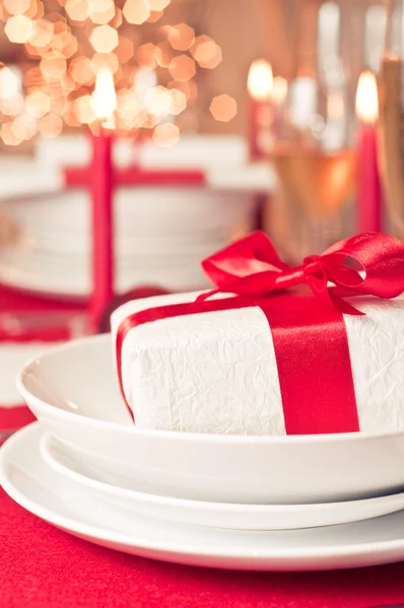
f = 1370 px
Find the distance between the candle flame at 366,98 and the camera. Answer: 113.5 centimeters.
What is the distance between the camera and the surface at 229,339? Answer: 69.7 centimeters.
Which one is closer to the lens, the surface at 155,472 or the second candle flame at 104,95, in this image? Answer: The surface at 155,472.
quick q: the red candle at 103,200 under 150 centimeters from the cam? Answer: Yes.
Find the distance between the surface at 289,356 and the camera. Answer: 69.8 centimeters.
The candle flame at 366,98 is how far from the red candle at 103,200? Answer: 25.4 centimeters.
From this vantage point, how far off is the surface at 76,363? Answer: 78.2 centimeters.
